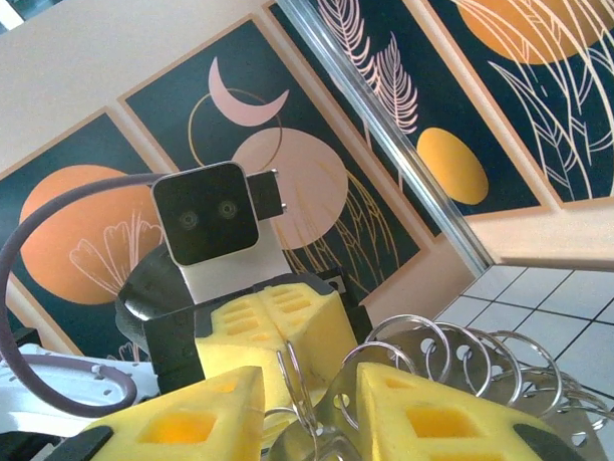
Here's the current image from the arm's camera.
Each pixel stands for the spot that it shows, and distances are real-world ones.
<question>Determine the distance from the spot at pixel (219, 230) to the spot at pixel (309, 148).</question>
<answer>About 68.3 cm</answer>
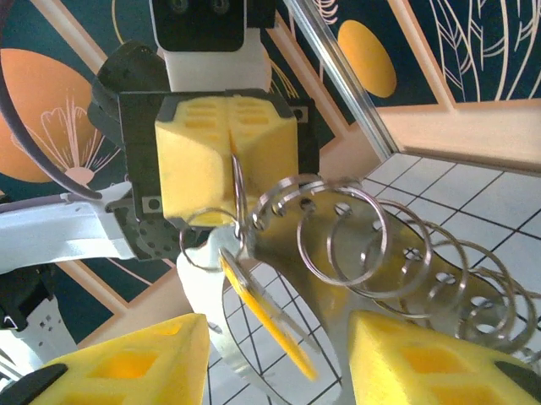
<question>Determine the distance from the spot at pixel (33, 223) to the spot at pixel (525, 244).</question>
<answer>About 54.2 cm</answer>
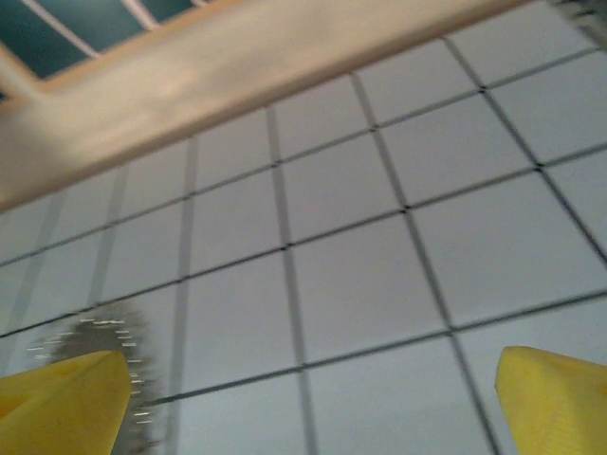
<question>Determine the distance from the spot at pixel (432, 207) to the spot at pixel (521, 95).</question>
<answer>About 13.3 cm</answer>
